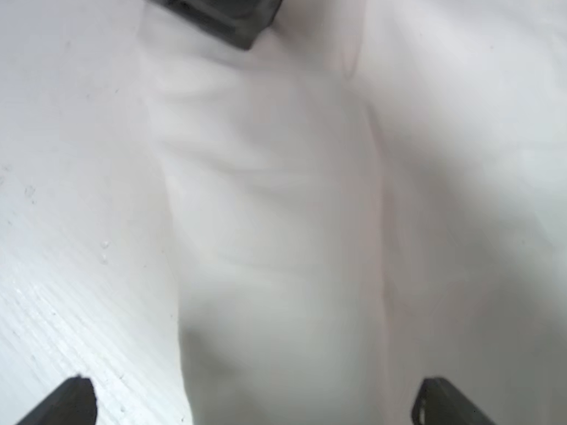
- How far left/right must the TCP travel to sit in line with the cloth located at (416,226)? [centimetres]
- It comes to 8.8 cm right.
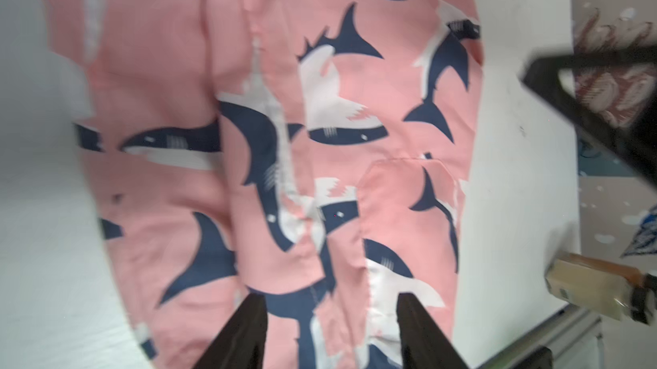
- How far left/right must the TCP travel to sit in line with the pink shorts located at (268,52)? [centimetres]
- It comes to 4.6 cm left.
